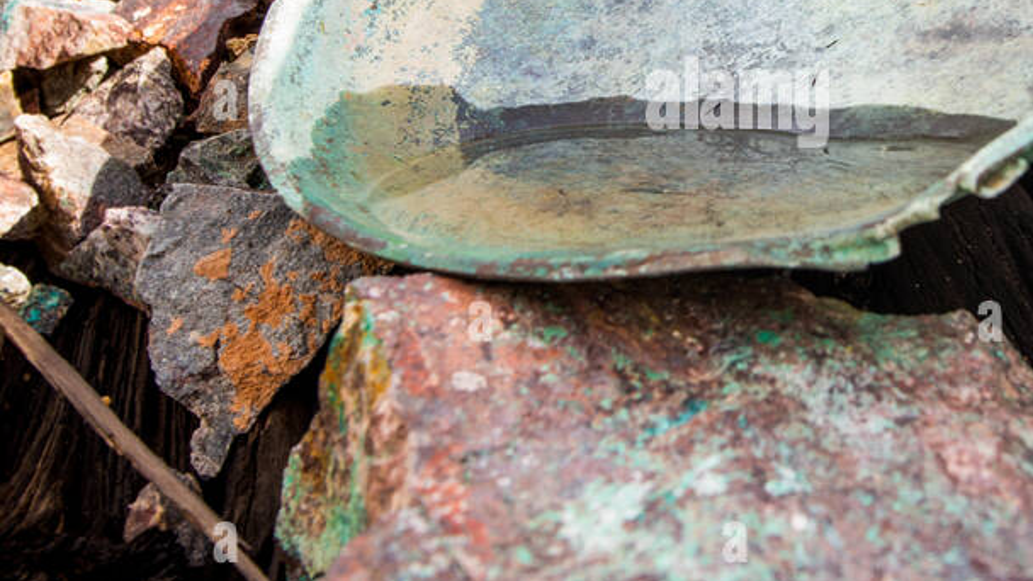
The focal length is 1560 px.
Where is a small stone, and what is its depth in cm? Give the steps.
Location: (237, 304)
Opposite edges: (204, 476), (260, 192)
Size in pixels = √((260 - 204)² + (476 - 192)²) = 289 px
Actual size ≈ 9.3 cm
Distance = focal length × actual size / size in pixels = 1560 × 9.3 / 289 = 50.2 cm
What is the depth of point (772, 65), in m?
0.490
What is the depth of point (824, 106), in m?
0.476
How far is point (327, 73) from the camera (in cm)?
47.4
